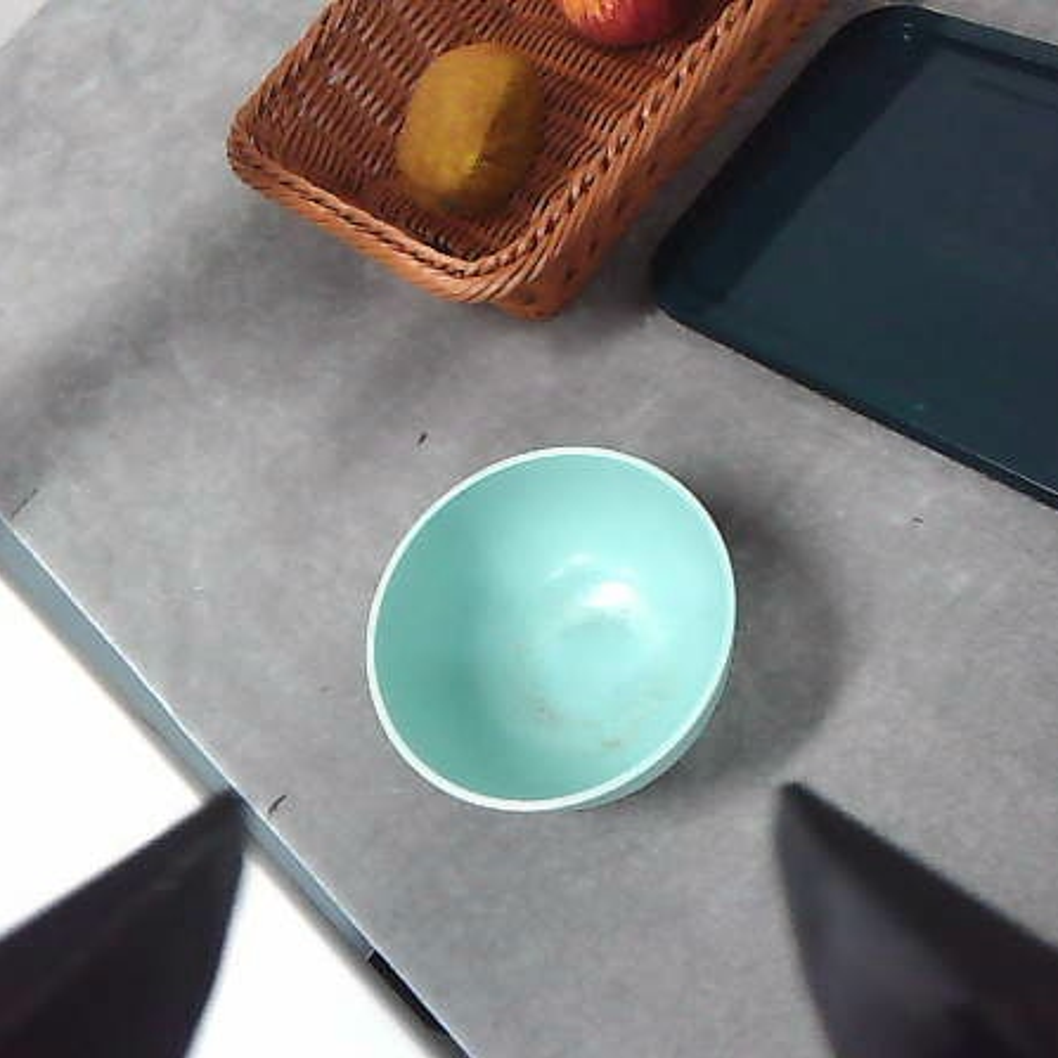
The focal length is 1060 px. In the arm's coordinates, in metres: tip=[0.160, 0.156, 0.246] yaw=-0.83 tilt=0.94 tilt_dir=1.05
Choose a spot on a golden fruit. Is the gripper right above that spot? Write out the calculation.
Golden fruit: pixel (474, 124)
Going straight down, the gripper lands at: (810, 1028)
Error right in the image: about -0.079 m
Error up in the image: about 0.334 m
Image right, in the arm's axes = (cos(yaw), sin(yaw)) = (cos(-0.83), sin(-0.83)) = (0.675, -0.738)
Image up, in the arm's axes = (-sin(yaw), cos(yaw)) = (0.738, 0.675)
Move = error right * image right + error up * image up = -0.079 * (0.675, -0.738) + 0.334 * (0.738, 0.675) = (0.193, 0.284) m
New position = tip + move = (0.160, 0.156) + (0.193, 0.284) = (0.353, 0.440) m
Length of the move = sqrt(0.193^2 + 0.284^2) = 0.343 m
Lined up (within 0.02 m)? 0.343 >= 0.02, so no
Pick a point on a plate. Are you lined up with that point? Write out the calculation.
Plate: pixel (985, 261)
Going straight down, the gripper lands at: (810, 1028)
Error right in the image: about 0.095 m
Error up in the image: about 0.246 m
Image right, in the arm's axes = (cos(yaw), sin(yaw)) = (cos(-0.83), sin(-0.83)) = (0.675, -0.738)
Image up, in the arm's axes = (-sin(yaw), cos(yaw)) = (0.738, 0.675)
Move = error right * image right + error up * image up = 0.095 * (0.675, -0.738) + 0.246 * (0.738, 0.675) = (0.246, 0.096) m
New position = tip + move = (0.160, 0.156) + (0.246, 0.096) = (0.406, 0.252) m
Length of the move = sqrt(0.246^2 + 0.096^2) = 0.264 m
Lined up (within 0.02 m)? 0.264 >= 0.02, so no
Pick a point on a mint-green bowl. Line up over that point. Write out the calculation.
Mint-green bowl: pixel (552, 626)
Going straight down, the gripper lands at: (810, 1028)
Error right in the image: about -0.070 m
Error up in the image: about 0.132 m
Image right, in the arm's axes = (cos(yaw), sin(yaw)) = (cos(-0.83), sin(-0.83)) = (0.675, -0.738)
Image up, in the arm's axes = (-sin(yaw), cos(yaw)) = (0.738, 0.675)
Move = error right * image right + error up * image up = -0.070 * (0.675, -0.738) + 0.132 * (0.738, 0.675) = (0.050, 0.141) m
New position = tip + move = (0.160, 0.156) + (0.050, 0.141) = (0.210, 0.297) m
Length of the move = sqrt(0.050^2 + 0.141^2) = 0.150 m
Lined up before moving (within 0.02 m)? 0.150 >= 0.02, so no
